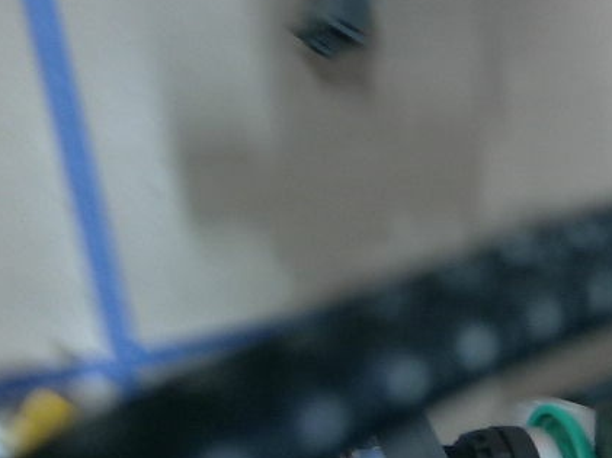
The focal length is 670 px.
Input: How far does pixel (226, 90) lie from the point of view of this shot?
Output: 23.3 cm
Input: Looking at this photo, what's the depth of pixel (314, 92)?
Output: 23.5 cm
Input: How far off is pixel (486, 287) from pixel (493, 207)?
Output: 5.8 cm
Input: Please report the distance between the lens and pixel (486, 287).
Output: 20.6 cm
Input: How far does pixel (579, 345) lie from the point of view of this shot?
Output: 27.6 cm
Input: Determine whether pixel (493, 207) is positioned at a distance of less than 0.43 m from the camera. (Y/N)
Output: Y
